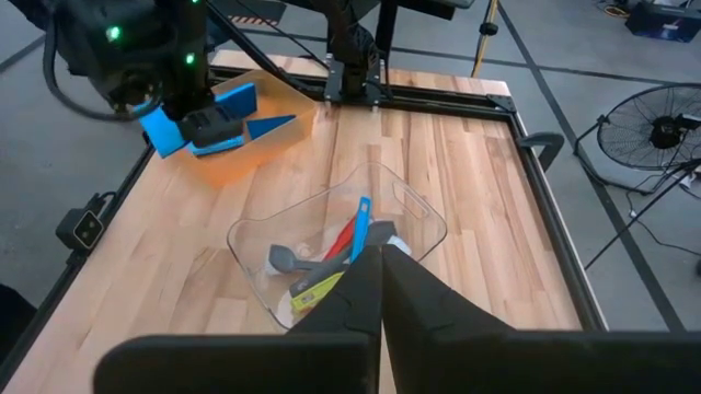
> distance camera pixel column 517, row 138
Approximately 2.5 feet
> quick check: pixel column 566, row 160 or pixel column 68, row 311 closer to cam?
Pixel column 68, row 311
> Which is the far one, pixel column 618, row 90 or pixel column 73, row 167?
Pixel column 618, row 90
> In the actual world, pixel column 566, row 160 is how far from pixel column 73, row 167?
Approximately 8.7 feet
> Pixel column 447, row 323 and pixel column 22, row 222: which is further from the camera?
Pixel column 22, row 222
